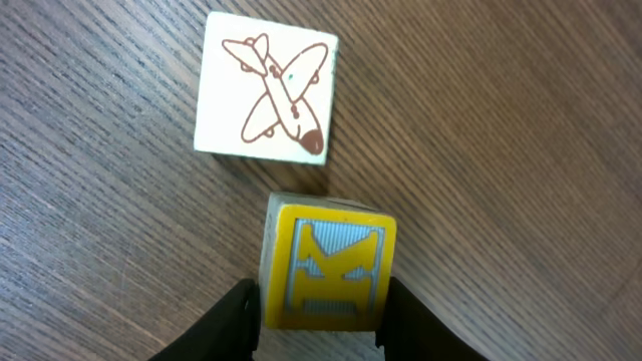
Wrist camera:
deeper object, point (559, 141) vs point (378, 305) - Point (559, 141)
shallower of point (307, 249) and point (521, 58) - Point (307, 249)
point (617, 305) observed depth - 138mm
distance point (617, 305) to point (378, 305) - 128mm
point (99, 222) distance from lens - 93mm
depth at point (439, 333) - 62mm
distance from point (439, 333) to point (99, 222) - 94mm
